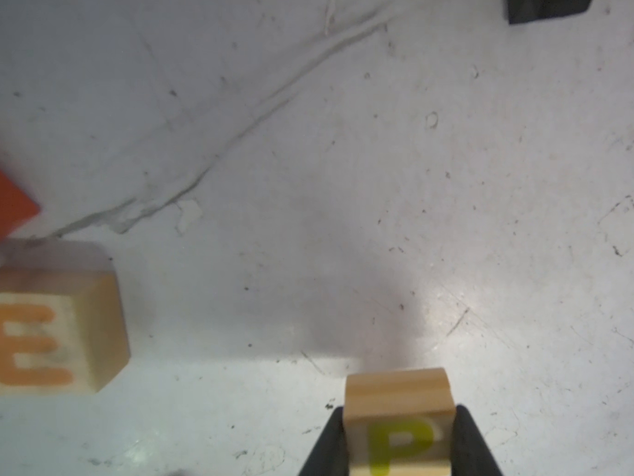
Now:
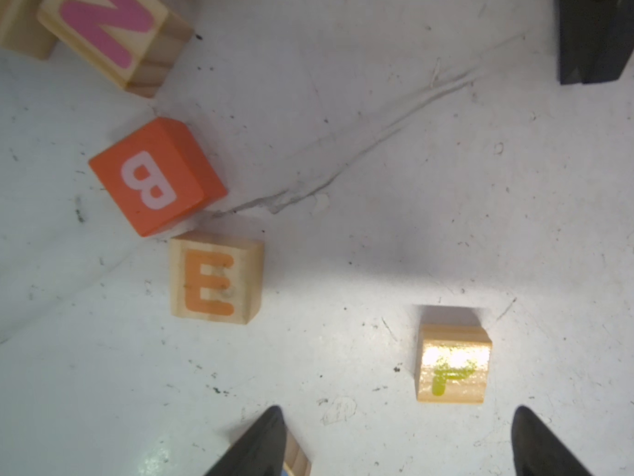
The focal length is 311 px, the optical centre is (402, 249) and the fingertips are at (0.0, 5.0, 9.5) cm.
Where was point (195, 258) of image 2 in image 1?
out of view
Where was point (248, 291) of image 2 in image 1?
[90, 348]
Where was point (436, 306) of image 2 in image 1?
[370, 329]
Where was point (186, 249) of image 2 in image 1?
out of view
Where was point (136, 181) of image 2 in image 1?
out of view
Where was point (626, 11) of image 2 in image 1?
out of view
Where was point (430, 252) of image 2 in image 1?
[353, 264]
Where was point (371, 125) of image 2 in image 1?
[244, 97]
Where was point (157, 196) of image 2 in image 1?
out of view
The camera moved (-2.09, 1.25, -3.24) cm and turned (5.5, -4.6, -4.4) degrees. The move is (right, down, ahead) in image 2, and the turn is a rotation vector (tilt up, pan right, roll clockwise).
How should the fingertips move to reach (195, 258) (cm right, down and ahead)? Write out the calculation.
Same point in image 1: out of view, so can't triangulate
Estimated depth ≈ 11.8 cm
Right of the camera = (x − centre x) × depth ÷ focal length = (195 − 402) × 11.8 ÷ 311 = -7.9 cm
Down from the camera = (y − centre y) × depth ÷ focal length = (258 − 249) × 11.8 ÷ 311 = 0.3 cm
From the fingertips = (right, down, depth) − fingertips = (-7.9, 0.3, 11.8) − (0.0, 5.0, 9.5) = (-7.9, -4.7, 2.3) cm
Between the fingers? no
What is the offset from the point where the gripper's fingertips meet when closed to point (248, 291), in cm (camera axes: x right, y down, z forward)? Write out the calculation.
Same point in image 1: (90, 348)
Lens distortion: small
Without the rotation = (90, 348) rotated by (-5.5, 4.6, 4.4) degrees = (121, 351)
Disparity in x = 121 − 248 = -127 px
Pixels from centre = 121 − 402 = -281 px
Depth = (focal length × move right − pixels from centre × move ahead) ÷ disparity = (311 × (-2.09) − (-281) × (-3.24)) ÷ (-127) = (-649.99 − 910.44) ÷ (-127) = -1560.43 ÷ (-127) = 12.3 cm
Right of the camera = (x − centre x) × depth ÷ focal length = (248 − 402) × 12.3 ÷ 311 = -6.1 cm
Down from the camera = (y − centre y) × depth ÷ focal length = (291 − 249) × 12.3 ÷ 311 = 1.7 cm
From the fingertips = (right, down, depth) − fingertips = (-6.1, 1.7, 12.3) − (0.0, 5.0, 9.5) = (-6.1, -3.3, 2.8) cm
Between the fingers? no
